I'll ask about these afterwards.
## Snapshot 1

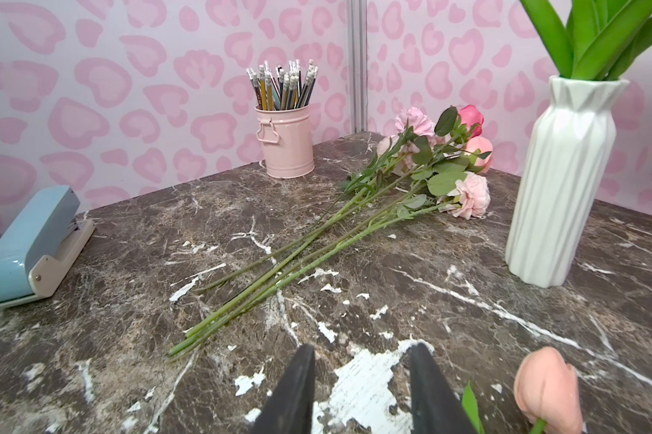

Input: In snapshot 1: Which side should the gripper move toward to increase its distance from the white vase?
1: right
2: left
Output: 2: left
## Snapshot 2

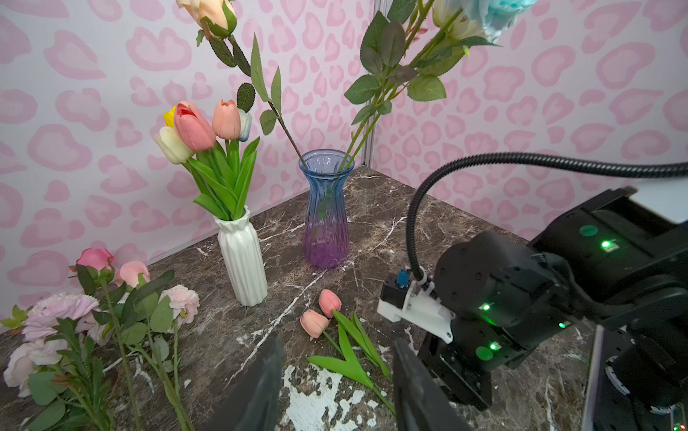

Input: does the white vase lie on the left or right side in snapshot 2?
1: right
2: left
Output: 2: left
